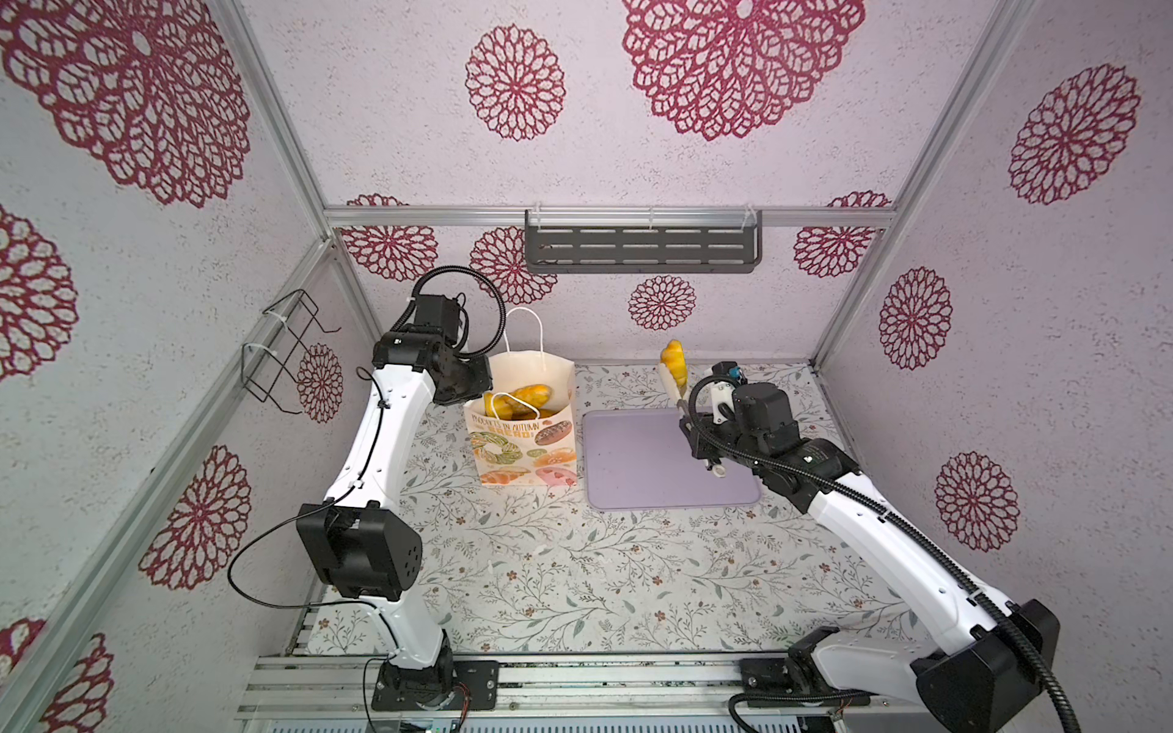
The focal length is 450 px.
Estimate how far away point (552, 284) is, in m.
1.099
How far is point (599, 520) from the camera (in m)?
0.951
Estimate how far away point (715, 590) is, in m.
0.859
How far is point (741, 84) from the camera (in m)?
0.784
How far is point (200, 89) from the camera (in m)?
0.662
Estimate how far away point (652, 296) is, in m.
1.137
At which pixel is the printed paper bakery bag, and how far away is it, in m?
(508, 450), 0.871 m
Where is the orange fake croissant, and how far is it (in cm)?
(536, 393), 92.3 cm
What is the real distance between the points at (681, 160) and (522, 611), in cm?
90.5
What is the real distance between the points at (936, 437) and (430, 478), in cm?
103.8
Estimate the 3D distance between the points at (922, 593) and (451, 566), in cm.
75.3
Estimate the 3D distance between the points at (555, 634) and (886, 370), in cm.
90.4
